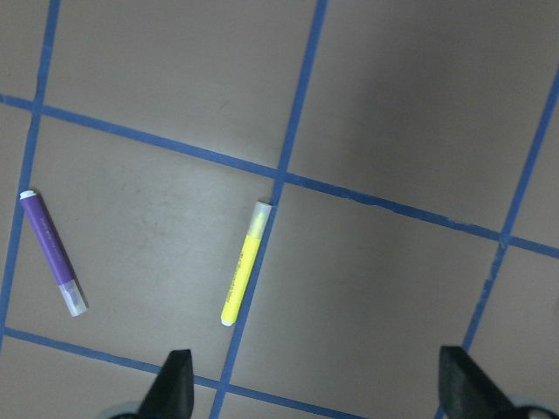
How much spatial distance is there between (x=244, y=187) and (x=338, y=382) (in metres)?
0.24

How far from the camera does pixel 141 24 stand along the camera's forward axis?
1.238ft

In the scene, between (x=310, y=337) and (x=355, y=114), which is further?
(x=310, y=337)

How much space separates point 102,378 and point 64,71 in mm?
319

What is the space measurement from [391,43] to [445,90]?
69 millimetres

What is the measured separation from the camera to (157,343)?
1.416 ft

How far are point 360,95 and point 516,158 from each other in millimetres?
171

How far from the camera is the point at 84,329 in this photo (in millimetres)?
427

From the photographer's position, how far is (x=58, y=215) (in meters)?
0.41

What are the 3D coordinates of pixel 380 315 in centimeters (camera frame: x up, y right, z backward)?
(-11.1, 10.5, -43.2)

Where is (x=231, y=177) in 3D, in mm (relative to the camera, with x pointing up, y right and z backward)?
(33, -50, -403)

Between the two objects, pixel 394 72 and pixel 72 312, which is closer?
pixel 394 72

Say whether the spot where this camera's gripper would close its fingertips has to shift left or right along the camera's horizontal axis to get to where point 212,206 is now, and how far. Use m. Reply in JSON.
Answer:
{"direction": "left", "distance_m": 0.082}

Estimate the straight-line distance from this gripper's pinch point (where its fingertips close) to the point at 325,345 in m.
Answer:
0.29

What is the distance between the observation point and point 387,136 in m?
0.40

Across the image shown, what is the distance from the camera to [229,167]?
40.2 centimetres

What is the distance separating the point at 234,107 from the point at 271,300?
0.658 feet

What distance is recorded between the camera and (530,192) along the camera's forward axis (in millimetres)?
412

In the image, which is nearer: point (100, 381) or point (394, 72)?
point (394, 72)

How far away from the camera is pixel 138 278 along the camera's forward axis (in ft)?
1.38

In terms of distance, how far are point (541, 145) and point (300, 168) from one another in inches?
9.54

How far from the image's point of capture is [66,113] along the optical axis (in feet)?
1.28

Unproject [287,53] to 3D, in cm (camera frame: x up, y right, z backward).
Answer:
(15.0, 0.6, -38.5)

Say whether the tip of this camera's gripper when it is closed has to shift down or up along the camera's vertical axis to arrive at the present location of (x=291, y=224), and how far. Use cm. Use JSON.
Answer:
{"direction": "up", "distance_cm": 4.4}

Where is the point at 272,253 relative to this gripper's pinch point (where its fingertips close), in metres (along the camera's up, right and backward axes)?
(0.014, -0.022, -0.258)
